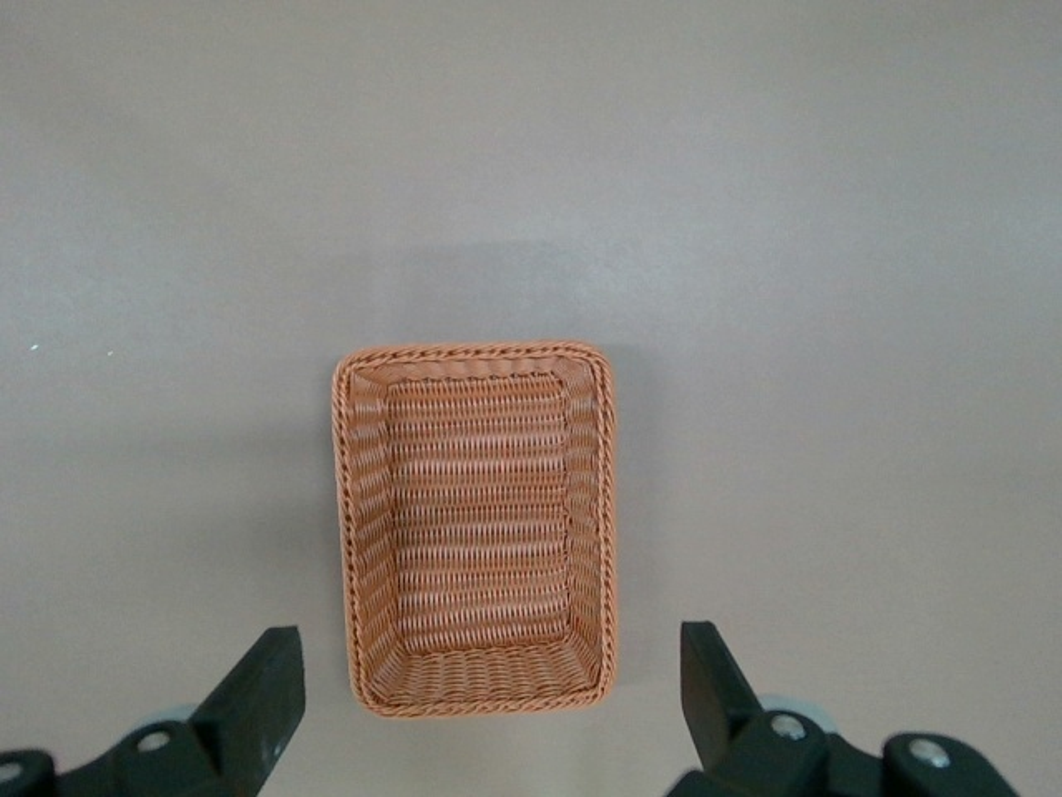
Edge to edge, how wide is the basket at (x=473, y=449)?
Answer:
I'd say 24.0 cm.
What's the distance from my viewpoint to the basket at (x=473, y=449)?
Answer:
It's roughly 61.7 cm from the lens.
